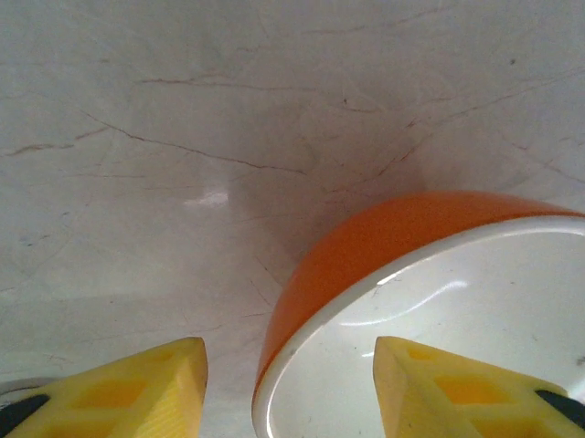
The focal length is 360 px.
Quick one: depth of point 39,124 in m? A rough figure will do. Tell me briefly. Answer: Somewhere near 0.09 meters.
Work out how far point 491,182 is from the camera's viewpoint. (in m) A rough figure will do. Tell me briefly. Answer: Roughly 0.13 meters.
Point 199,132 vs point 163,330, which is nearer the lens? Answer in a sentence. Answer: Point 199,132 is closer to the camera.
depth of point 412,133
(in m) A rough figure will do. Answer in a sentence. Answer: The depth is 0.12 meters.
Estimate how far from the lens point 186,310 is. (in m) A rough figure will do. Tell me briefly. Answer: Close to 0.14 meters.
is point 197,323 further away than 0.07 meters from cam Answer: yes
